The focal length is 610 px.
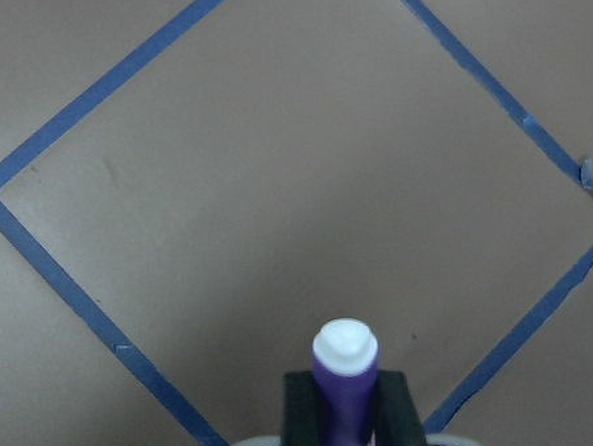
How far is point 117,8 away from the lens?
319 millimetres

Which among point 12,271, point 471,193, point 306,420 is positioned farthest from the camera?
point 471,193

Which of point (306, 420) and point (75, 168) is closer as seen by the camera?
point (306, 420)

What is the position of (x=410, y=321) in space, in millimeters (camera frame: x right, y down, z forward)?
(60, 51, 323)

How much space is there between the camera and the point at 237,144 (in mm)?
321

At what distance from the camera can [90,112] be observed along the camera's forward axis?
31.4 cm

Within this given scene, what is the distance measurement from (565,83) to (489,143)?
2.29 inches

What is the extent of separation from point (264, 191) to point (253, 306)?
59 mm

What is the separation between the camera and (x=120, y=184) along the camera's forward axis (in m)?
0.313

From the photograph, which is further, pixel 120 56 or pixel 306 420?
pixel 120 56

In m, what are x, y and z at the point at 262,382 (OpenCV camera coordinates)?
(-0.017, 0.080, 0.313)

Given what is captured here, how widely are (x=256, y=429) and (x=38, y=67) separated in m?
0.215

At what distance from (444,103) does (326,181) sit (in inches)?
3.14

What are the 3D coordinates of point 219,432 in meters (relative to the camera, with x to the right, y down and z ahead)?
(-0.038, 0.103, 0.309)

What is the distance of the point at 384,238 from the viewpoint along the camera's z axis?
325 mm

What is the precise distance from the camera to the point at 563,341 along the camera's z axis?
33.1 cm

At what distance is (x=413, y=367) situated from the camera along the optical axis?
0.321 meters

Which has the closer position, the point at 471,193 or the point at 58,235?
the point at 58,235

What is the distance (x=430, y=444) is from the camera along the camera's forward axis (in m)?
0.123

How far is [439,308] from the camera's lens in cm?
32.5

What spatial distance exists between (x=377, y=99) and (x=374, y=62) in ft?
0.068

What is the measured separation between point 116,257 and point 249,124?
3.81 inches

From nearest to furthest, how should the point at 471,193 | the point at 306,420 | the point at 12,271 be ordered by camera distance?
the point at 306,420, the point at 12,271, the point at 471,193
